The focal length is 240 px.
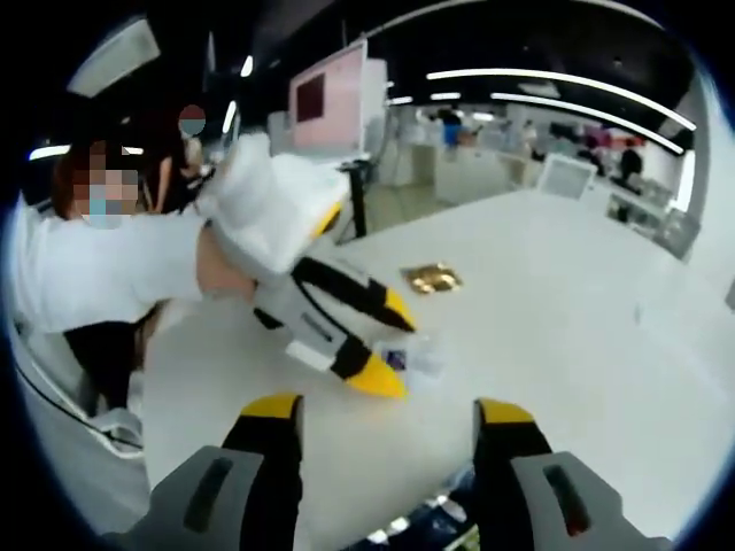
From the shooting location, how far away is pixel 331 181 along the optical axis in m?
0.13

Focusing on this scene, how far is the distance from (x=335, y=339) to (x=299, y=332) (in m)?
0.03

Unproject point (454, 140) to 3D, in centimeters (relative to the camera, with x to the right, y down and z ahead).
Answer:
(80.9, -165.2, 232.1)

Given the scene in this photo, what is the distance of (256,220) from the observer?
11.4 cm

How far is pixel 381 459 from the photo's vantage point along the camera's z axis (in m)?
0.14

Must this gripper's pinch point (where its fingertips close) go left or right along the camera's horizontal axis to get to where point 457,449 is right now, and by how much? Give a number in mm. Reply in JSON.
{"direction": "right", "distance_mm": 42}

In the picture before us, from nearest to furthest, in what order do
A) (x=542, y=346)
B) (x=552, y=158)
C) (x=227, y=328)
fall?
1. (x=542, y=346)
2. (x=227, y=328)
3. (x=552, y=158)

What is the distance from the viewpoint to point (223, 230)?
0.382ft

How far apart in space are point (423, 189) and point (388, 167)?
0.62 meters

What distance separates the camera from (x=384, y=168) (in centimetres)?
333.2

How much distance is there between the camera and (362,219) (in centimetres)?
67.0

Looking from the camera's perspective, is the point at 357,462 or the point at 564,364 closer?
the point at 357,462

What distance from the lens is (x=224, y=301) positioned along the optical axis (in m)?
0.29

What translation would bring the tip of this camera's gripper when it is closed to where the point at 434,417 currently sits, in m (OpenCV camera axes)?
(0.028, 0.044, 0.036)

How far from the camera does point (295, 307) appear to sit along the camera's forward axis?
5.97 inches

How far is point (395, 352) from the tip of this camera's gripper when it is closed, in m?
0.09

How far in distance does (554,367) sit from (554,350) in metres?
0.02

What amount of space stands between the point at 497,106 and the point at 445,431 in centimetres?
398.8

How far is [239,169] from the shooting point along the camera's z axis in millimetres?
91

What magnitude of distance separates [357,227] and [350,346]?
561 millimetres

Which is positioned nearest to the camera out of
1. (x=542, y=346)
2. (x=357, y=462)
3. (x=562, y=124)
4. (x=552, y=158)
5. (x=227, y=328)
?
(x=357, y=462)

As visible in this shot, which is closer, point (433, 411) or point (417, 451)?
point (417, 451)

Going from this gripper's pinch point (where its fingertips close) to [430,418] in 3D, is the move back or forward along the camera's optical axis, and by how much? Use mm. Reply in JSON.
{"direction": "forward", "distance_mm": 36}

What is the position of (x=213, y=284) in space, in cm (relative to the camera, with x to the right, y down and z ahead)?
(-12.3, -0.2, 14.6)

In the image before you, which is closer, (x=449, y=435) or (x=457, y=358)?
(x=449, y=435)

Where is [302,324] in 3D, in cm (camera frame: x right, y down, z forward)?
(-5.2, 2.5, 15.0)

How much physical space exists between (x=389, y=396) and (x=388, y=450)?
1.83 inches
